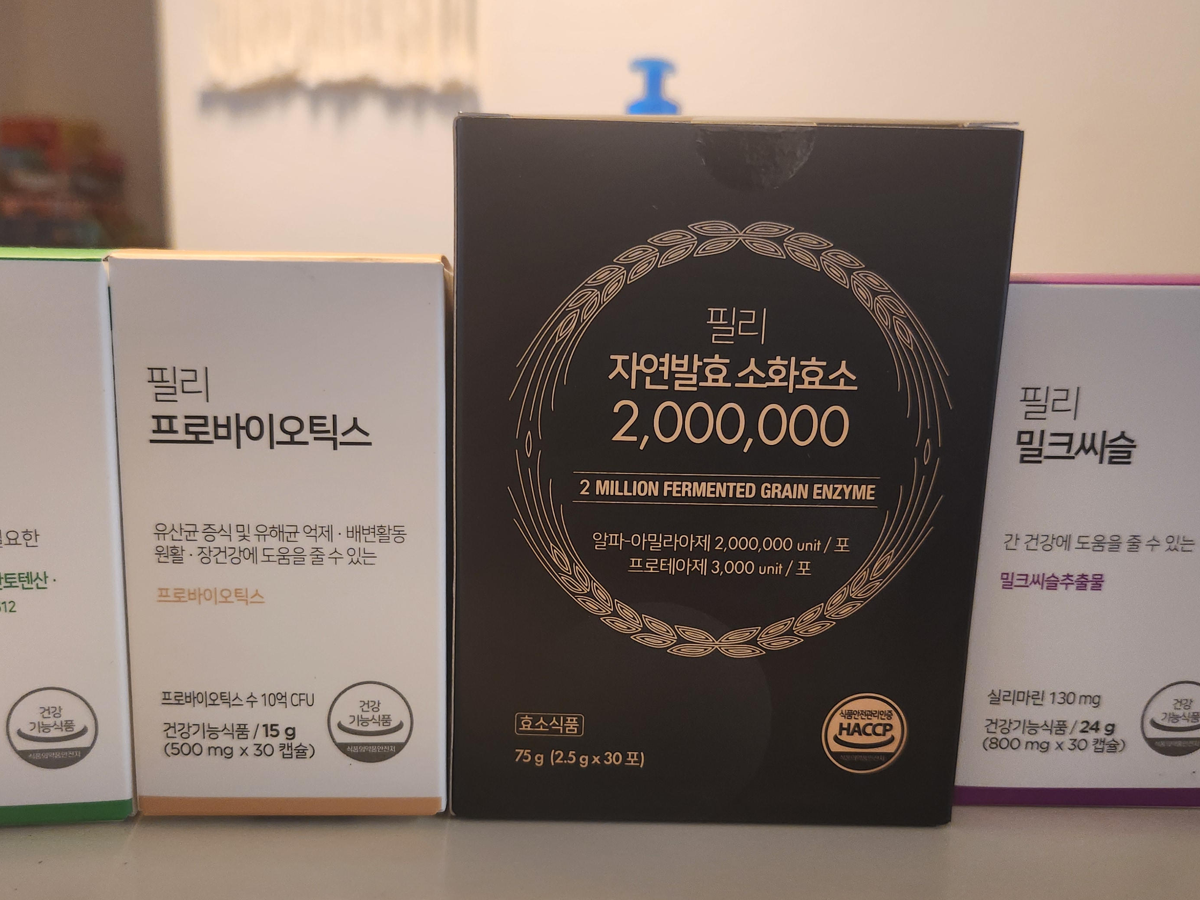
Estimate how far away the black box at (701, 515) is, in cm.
26.1
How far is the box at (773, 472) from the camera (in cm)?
26.1
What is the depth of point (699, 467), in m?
0.23
